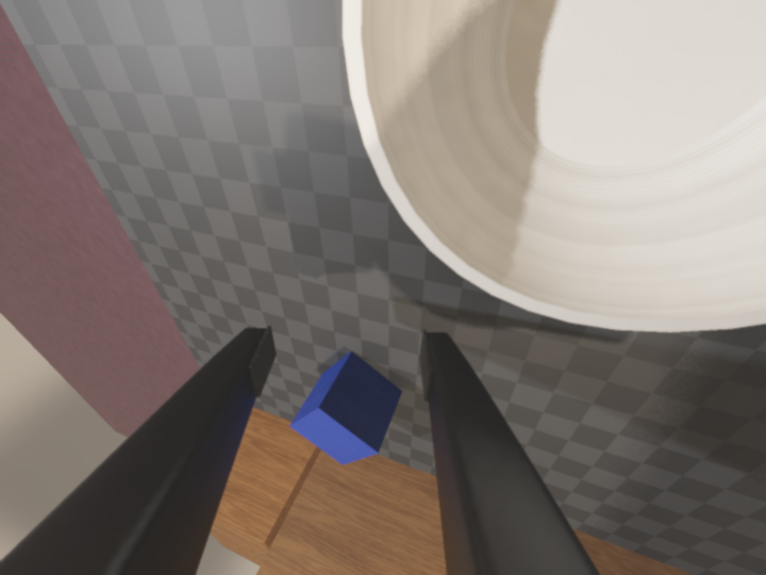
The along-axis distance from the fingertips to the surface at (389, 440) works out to 36mm.
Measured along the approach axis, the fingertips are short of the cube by 9mm.
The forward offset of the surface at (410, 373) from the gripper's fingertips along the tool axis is 25mm.
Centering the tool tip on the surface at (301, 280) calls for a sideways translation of 23mm left.
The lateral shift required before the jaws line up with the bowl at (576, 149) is 54mm right.
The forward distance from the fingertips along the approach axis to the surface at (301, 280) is 38mm.
